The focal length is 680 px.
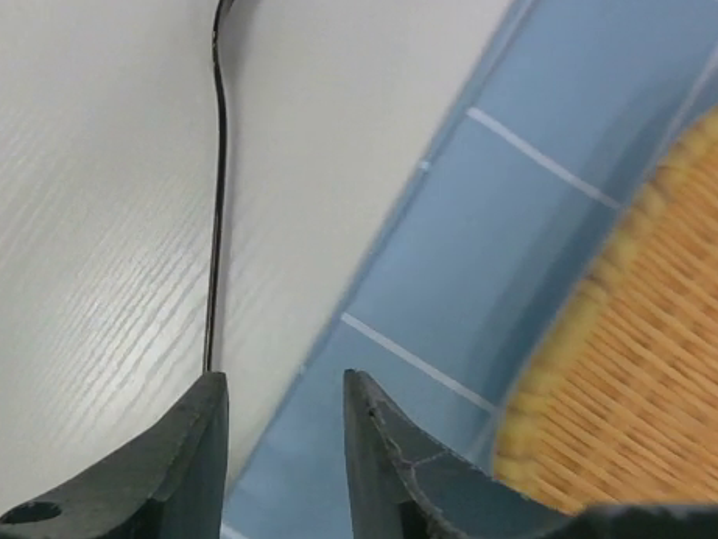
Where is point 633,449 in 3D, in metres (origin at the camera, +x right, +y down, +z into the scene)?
(0.088, 0.059, 0.224)

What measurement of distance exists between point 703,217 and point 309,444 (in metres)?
0.146

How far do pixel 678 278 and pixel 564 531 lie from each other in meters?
0.207

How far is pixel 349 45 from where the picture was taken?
0.240 metres

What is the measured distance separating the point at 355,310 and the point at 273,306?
0.028 meters

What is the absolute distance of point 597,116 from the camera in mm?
243

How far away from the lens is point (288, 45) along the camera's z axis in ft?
0.781

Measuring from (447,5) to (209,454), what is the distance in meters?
0.191

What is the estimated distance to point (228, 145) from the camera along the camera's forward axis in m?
0.234

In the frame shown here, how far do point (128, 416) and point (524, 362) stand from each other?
0.450 feet

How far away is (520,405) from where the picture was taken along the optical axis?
0.210m

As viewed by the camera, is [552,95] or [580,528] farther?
[552,95]

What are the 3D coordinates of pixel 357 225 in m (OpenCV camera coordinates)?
(-0.001, -0.015, 0.235)

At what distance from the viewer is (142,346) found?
0.226 meters

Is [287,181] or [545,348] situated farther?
[287,181]

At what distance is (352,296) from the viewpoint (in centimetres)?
23.2

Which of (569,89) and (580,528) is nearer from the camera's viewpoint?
(580,528)

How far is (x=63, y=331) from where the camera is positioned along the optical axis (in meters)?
0.224

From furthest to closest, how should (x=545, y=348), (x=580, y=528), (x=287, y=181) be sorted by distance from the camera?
(x=287, y=181), (x=545, y=348), (x=580, y=528)

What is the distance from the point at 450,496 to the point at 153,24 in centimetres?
20.9

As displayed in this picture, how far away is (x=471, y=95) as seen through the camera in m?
0.241

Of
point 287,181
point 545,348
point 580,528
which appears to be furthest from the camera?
point 287,181

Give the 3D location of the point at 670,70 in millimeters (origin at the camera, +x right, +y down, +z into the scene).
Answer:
(106, -68, 247)
